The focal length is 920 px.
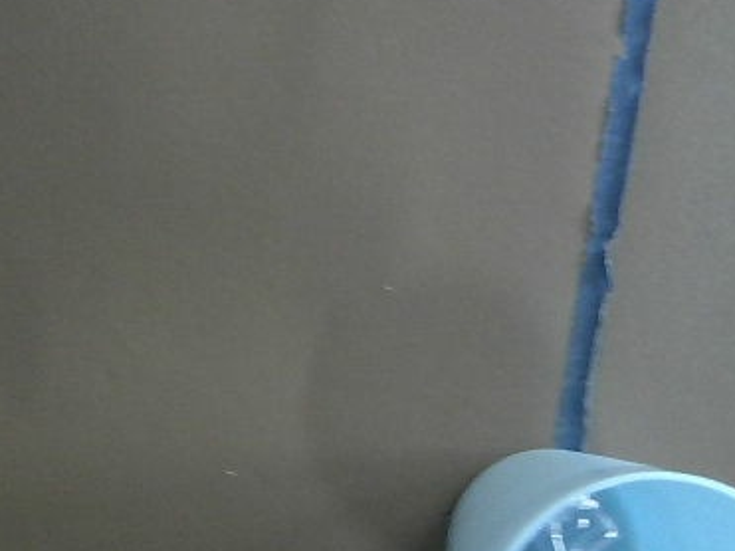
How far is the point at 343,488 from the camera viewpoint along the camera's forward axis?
267 mm

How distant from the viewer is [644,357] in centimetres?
27.4

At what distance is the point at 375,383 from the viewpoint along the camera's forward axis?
268 mm

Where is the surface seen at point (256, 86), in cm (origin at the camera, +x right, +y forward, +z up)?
(-3.2, 26.5, 5.5)

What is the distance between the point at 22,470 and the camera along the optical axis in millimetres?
260

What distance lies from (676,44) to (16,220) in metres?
0.199

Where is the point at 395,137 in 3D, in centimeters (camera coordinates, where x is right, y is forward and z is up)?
(0.8, 26.8, 4.0)

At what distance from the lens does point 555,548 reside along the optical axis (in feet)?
0.853

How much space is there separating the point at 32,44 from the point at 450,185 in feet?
0.413

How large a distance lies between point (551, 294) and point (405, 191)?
5.3cm

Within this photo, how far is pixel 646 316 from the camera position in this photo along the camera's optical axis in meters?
0.274

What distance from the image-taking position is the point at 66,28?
0.261 metres

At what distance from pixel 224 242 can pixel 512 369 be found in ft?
0.300

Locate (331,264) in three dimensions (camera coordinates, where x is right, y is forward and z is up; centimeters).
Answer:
(-1.0, 26.7, 0.3)

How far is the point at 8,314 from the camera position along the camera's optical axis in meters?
0.260

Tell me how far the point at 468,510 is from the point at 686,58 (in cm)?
14.8

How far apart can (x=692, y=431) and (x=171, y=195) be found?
16.8 centimetres

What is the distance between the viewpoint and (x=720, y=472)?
0.276 meters
